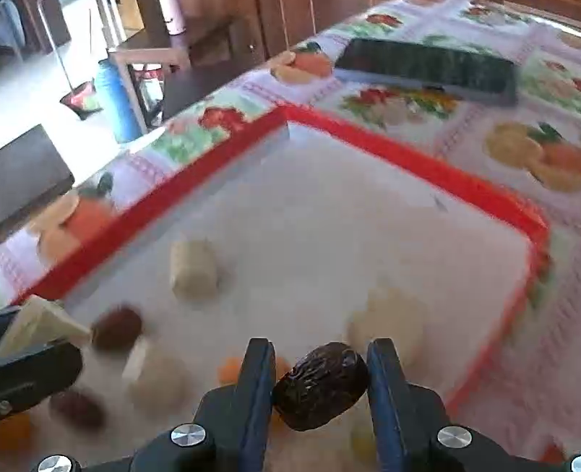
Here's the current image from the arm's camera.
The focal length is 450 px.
d(the dark phone located at (428,67), the wrinkled dark date located at (321,385)) ... 333 millimetres
the wrinkled dark date located at (321,385) observed depth ... 109 millimetres
camera proximity the spot at (58,218) vs the dark phone located at (428,67) ... The spot at (58,218)
the spot at (301,229) / the spot at (364,379) distance ... 154 millimetres
the spot at (32,20) camera range ... 2807 millimetres
